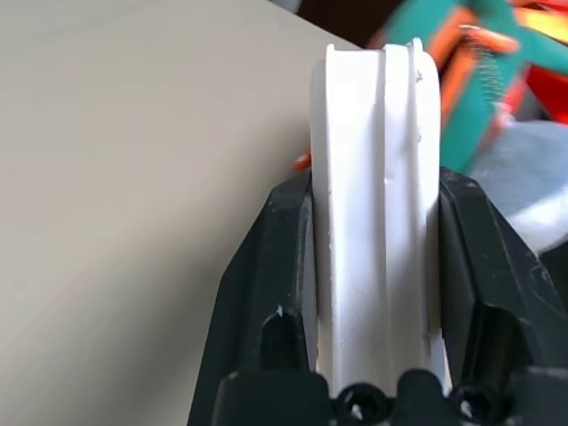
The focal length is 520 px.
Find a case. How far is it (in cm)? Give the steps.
Pixel: (377, 191)
Opposite edges: (316, 221), (436, 217)
Size in the image = √((436 - 316)² + (221 - 217)²) = 120 px
Actual size ≈ 2.6 cm
Distance = focal length · actual size / size in the image = 520 · 2.6 / 120 = 11.3 cm
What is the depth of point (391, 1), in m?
2.37
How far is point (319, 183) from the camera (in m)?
0.11
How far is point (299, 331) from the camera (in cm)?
8.1
